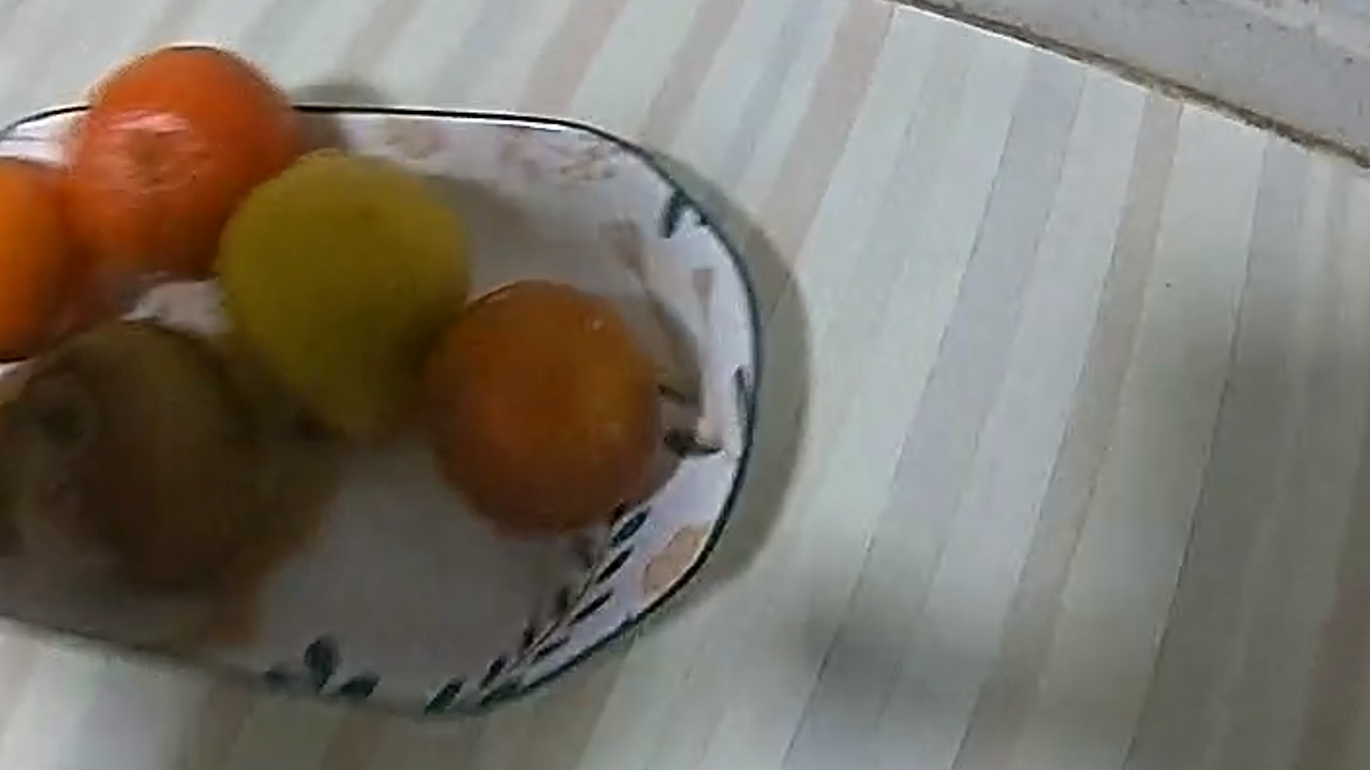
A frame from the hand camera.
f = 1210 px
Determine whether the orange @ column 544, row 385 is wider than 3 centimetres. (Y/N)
Y
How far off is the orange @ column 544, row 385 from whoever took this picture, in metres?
0.25
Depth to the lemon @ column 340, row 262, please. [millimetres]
261
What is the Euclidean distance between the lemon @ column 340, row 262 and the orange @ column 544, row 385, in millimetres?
55
